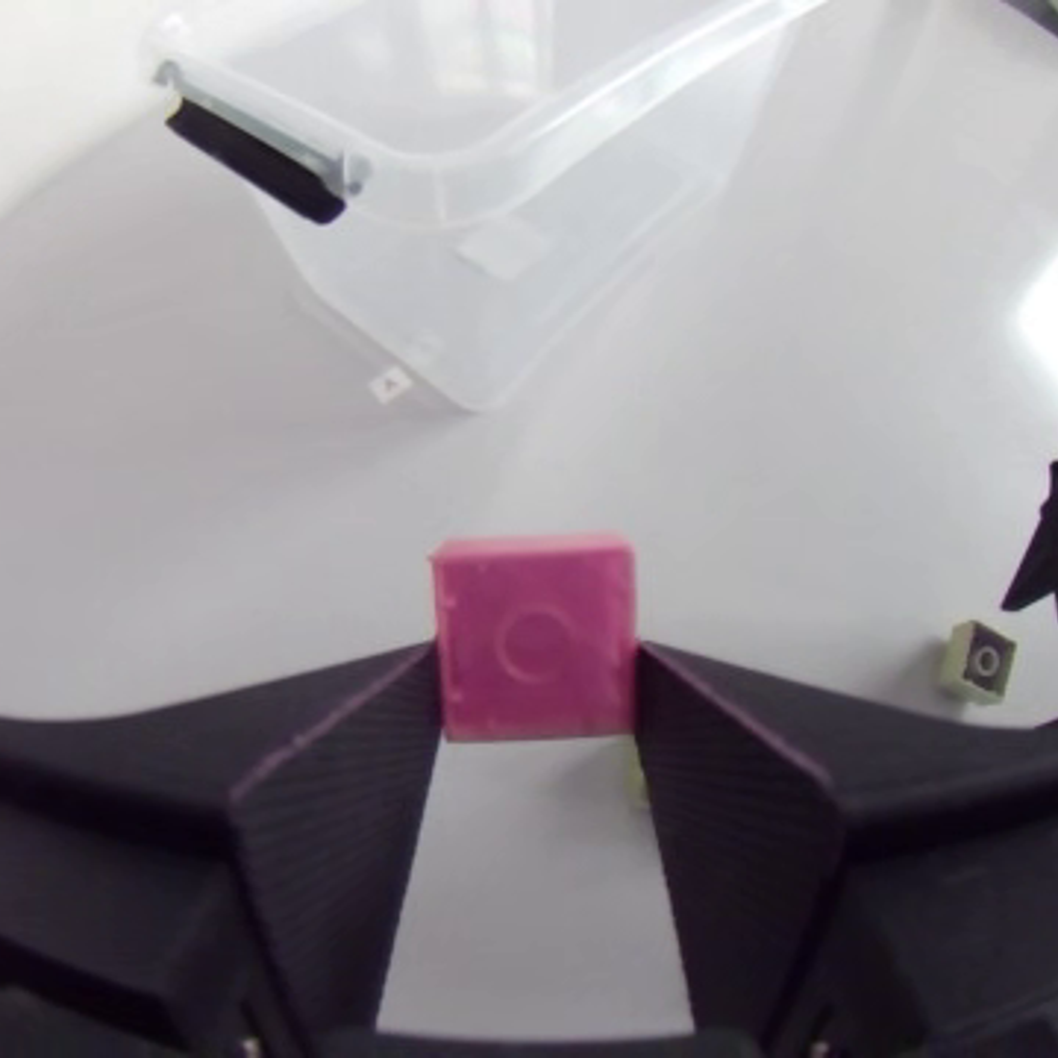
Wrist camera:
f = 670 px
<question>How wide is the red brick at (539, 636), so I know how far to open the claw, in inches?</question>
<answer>~1.2 in</answer>
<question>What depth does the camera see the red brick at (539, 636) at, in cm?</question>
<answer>~10.1 cm</answer>
